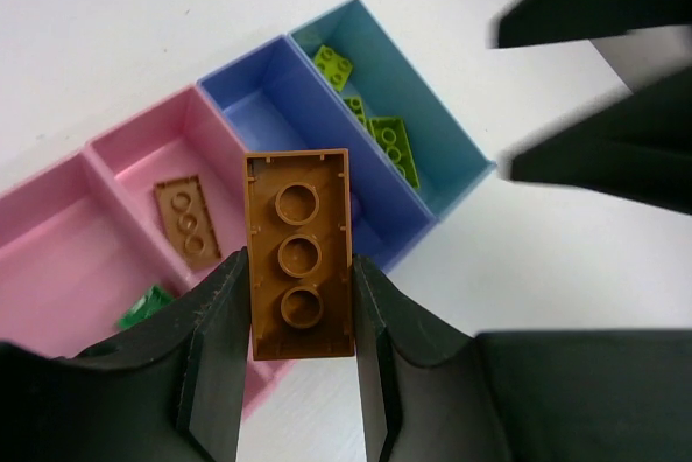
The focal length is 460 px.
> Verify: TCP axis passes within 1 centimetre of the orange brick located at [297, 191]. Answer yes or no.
no
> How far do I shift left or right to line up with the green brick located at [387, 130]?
Relative to the jaws, the side-to-side position of the green brick located at [387, 130] is 6.0 centimetres to the right.
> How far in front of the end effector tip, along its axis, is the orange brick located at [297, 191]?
The approach depth from the fingertips to the orange brick located at [297, 191] is about 1.2 centimetres.
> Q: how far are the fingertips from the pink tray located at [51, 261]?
The pink tray located at [51, 261] is located 21.3 centimetres from the end effector's fingertips.
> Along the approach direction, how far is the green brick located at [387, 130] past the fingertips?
Only counting the approach direction, the green brick located at [387, 130] is forward of the fingertip plane by 20.6 centimetres.
